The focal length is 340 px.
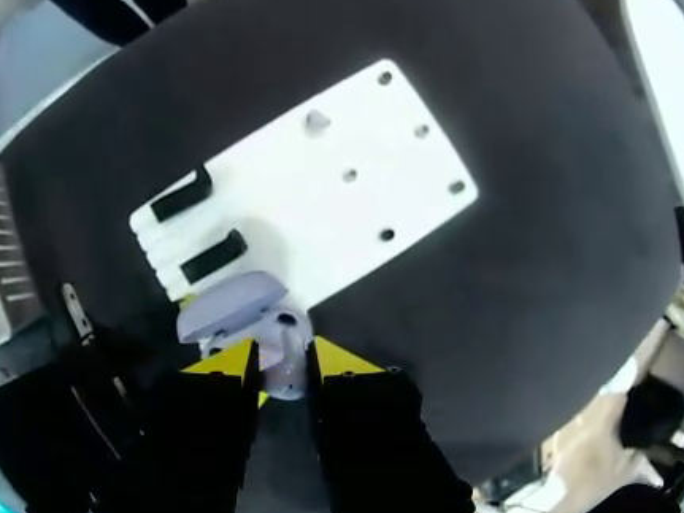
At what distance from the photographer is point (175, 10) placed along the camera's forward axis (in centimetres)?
66.0

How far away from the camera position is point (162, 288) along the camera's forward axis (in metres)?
0.282

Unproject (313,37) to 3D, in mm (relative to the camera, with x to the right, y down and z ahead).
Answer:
(-22, -215, 280)

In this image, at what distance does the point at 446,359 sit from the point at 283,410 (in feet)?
0.541

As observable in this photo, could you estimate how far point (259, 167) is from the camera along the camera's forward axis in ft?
0.917

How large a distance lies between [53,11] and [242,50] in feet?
5.387

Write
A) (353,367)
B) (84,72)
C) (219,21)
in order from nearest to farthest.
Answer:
(353,367), (219,21), (84,72)

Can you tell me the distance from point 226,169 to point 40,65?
4.979 ft

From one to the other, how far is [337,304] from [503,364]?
19.4 centimetres

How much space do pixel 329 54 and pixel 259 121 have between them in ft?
0.317

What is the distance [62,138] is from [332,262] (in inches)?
12.96

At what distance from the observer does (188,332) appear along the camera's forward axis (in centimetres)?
11.6

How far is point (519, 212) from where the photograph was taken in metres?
0.307

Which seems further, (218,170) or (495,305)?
(495,305)

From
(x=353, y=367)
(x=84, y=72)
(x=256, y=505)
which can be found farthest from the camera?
(x=84, y=72)

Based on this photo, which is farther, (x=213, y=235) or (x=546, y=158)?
(x=546, y=158)

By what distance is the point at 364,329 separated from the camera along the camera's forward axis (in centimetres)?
30.1

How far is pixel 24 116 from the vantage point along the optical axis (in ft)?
2.815

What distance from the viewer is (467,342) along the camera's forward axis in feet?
1.021

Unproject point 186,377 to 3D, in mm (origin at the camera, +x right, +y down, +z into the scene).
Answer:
(-43, 36, 85)

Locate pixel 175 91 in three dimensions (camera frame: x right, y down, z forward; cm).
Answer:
(-16.1, -16.1, 27.2)

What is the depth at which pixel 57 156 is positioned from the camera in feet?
0.860
